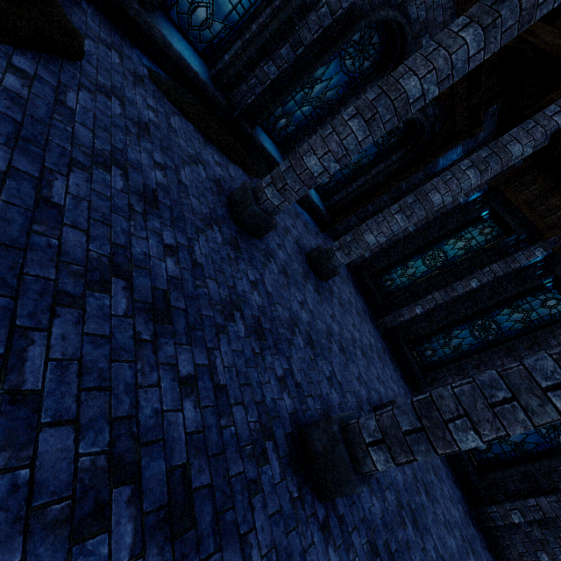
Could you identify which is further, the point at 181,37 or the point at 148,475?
the point at 181,37

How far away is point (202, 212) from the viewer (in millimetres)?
4168

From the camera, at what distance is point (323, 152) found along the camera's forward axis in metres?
4.32

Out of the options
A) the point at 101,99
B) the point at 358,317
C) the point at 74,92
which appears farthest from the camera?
the point at 358,317

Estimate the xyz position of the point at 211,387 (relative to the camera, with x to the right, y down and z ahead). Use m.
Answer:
(-0.64, 0.99, 2.61)

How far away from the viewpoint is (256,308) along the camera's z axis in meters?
4.01

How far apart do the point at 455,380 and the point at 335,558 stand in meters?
8.31

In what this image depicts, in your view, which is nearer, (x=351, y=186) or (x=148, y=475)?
(x=148, y=475)

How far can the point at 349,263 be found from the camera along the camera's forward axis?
479 inches

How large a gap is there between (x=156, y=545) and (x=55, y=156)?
10.1 feet

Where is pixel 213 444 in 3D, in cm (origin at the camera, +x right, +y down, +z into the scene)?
(-55, 135, 231)

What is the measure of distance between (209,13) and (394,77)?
432cm

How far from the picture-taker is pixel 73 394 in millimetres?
1704

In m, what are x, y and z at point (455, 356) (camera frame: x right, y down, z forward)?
(5.99, 2.60, 9.60)

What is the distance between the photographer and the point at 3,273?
173cm

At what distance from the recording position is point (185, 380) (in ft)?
7.90

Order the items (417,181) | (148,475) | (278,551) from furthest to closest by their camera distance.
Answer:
(417,181) → (278,551) → (148,475)

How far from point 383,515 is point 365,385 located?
245 cm

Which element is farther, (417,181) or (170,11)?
(417,181)

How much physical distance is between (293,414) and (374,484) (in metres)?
2.03

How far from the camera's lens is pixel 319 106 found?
7961 mm

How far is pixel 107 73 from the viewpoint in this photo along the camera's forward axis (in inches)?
158

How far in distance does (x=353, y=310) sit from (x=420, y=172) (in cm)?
639
